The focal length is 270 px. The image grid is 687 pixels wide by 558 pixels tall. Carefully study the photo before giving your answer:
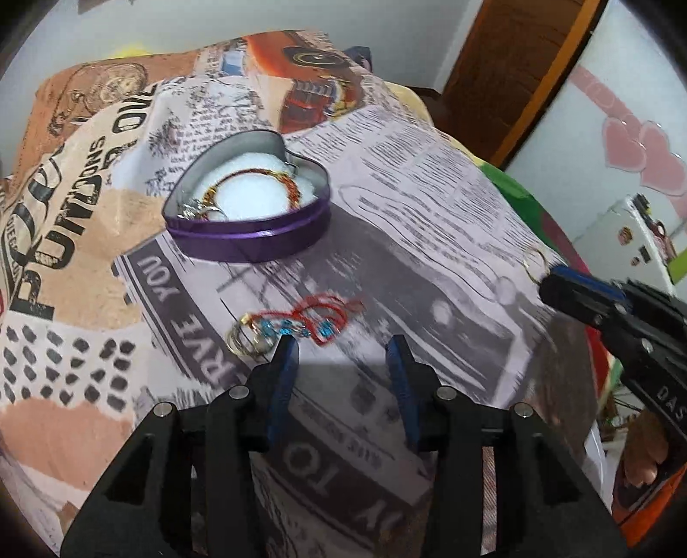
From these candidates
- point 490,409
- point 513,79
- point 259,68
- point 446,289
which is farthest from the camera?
point 513,79

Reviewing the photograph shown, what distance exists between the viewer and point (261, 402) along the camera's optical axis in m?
0.074

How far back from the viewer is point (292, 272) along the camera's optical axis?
0.145 m

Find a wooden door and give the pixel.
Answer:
(516,62)

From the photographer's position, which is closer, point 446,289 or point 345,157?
point 446,289

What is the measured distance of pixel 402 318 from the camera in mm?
135

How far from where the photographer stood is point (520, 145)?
0.847 metres

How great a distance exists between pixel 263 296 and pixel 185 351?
0.051m

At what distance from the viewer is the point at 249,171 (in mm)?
158

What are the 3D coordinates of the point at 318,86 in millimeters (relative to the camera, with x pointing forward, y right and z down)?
(266, -32, -238)

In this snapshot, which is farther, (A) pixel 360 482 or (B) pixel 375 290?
(B) pixel 375 290

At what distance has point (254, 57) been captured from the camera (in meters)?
0.402

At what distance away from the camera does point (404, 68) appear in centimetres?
139.9

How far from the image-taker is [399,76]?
1466mm

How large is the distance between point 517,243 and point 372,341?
0.480 feet

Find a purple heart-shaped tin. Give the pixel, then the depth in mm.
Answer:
(248, 240), 132 mm

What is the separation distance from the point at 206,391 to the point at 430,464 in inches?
4.08

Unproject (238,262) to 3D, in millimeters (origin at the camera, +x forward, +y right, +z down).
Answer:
(146, -61, -9)

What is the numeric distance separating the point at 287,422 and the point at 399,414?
50 millimetres
